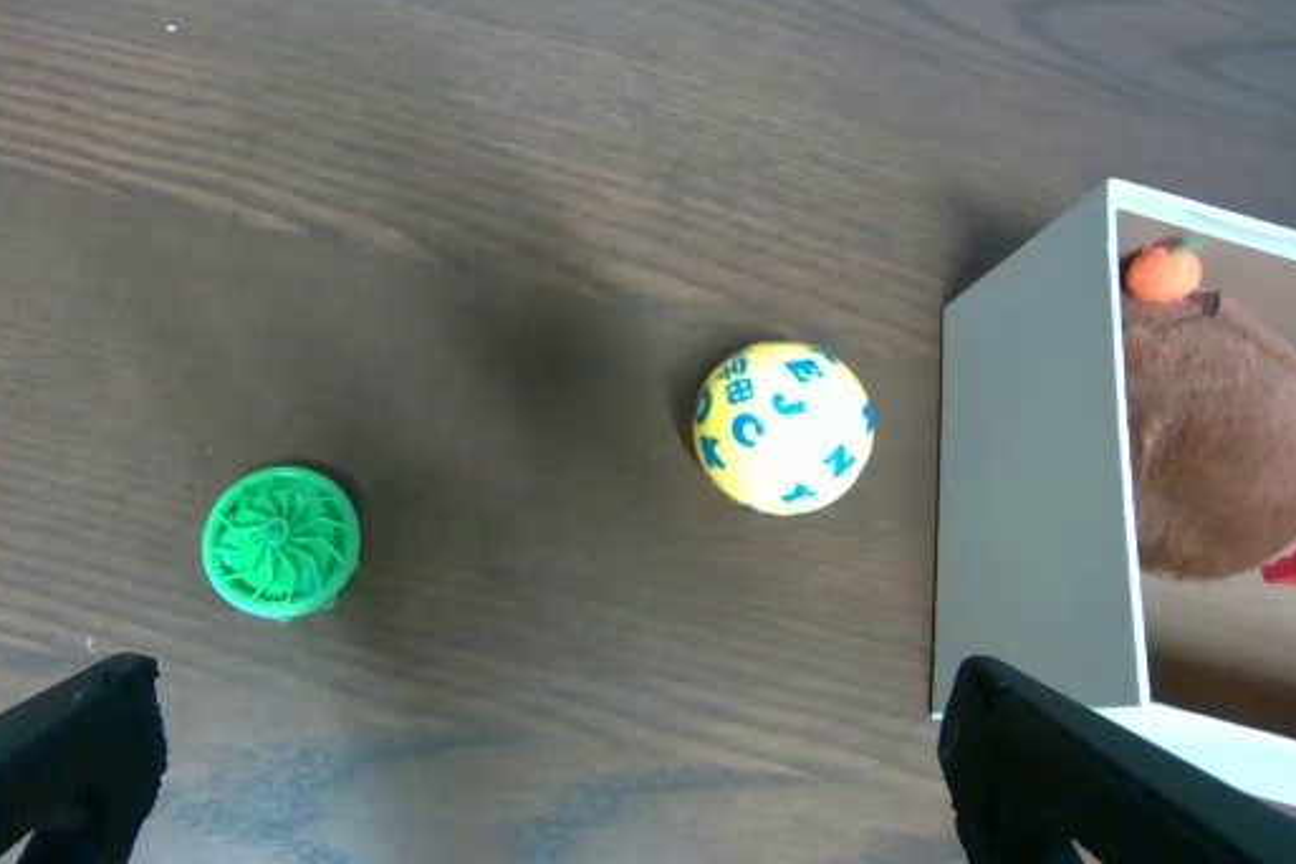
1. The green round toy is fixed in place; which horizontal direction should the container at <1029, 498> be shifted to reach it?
Left
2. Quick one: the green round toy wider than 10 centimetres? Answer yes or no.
No
